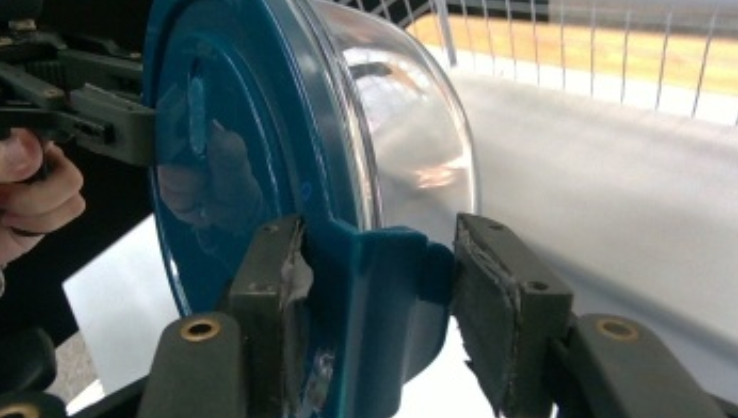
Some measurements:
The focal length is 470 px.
Prompt: Estimate the distance from the camera to point (x=207, y=109). (in millimetres)
Response: 153 millimetres

Prompt: how far away is point (x=711, y=284) from point (x=207, y=109)
(in millimetres)
Response: 277 millimetres

Prompt: how far behind point (x=711, y=284), depth-wise, is point (x=587, y=161) in millimetres?
Response: 88 millimetres

Prompt: Calculate the distance from point (x=154, y=282) to point (x=587, y=161). (in millimetres)
Response: 400 millimetres

Prompt: dist point (x=600, y=374) to point (x=570, y=229) in millimetres?
Response: 278 millimetres

Prompt: From this vantage point, how far off is point (x=489, y=361) in millimetres?
Response: 82 millimetres

Prompt: Point (x=570, y=229) — depth in millimetres?
Response: 319 millimetres

